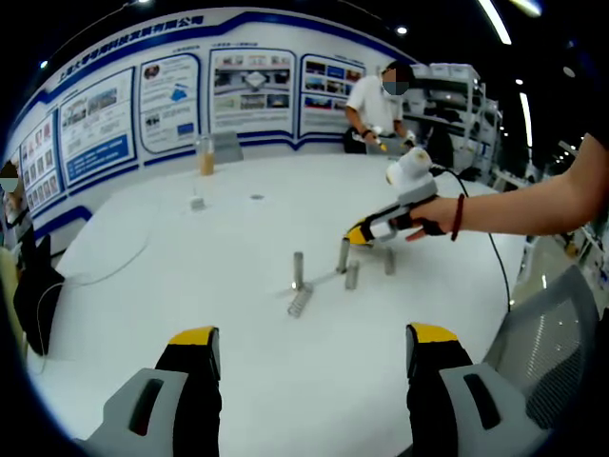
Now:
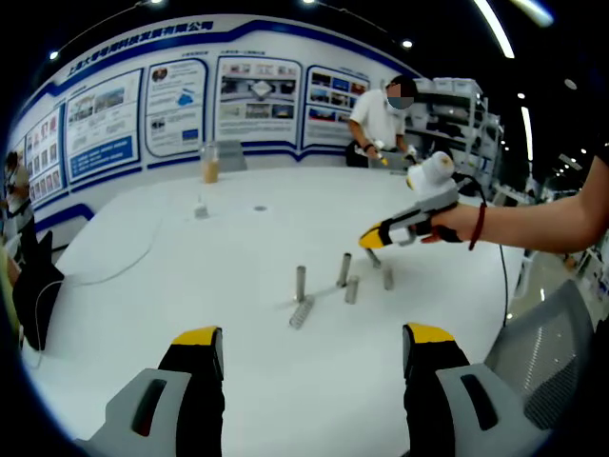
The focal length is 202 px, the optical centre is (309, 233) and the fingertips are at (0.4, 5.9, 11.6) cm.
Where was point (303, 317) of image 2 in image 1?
[301, 305]
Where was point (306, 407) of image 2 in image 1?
[307, 399]
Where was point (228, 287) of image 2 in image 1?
[225, 278]
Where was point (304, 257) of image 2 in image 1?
[302, 243]
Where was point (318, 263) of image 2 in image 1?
[316, 247]
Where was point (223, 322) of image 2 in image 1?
[220, 315]
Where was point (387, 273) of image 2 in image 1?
[388, 257]
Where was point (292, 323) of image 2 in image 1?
[291, 311]
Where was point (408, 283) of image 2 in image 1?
[410, 267]
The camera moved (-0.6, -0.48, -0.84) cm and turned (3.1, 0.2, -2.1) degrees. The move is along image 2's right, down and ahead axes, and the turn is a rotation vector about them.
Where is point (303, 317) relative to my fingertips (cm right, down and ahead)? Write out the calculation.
Match in image 1: (301, 305)
Lens distortion: small
Without the rotation = (301, 305) rotated by (-3.1, -0.2, 2.1) degrees = (297, 317)
Disparity in x = 297 - 303 = -6 px, too small to triangulate
Depth by eye ≈ 25.1 cm
Right of the camera ≈ -0.8 cm
Down from the camera ≈ 11.1 cm
From the fingertips = (right, down, depth) - fingertips = (-0.8, 11.1, 25.1) - (0.4, 5.9, 11.6) = (-1.2, 5.2, 13.5) cm
Would the fingertips close on that exact spot? no
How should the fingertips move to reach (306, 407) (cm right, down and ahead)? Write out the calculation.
Match in image 1: (307, 399)
Lens distortion: too large to triangulate
Depth by eye ≈ 14.3 cm
Right of the camera ≈ -0.2 cm
Down from the camera ≈ 16.9 cm
From the fingertips = (right, down, depth) - fingertips = (-0.2, 16.9, 14.3) - (0.4, 5.9, 11.6) = (-0.6, 11.0, 2.7) cm
Would the fingertips close on that exact spot? no
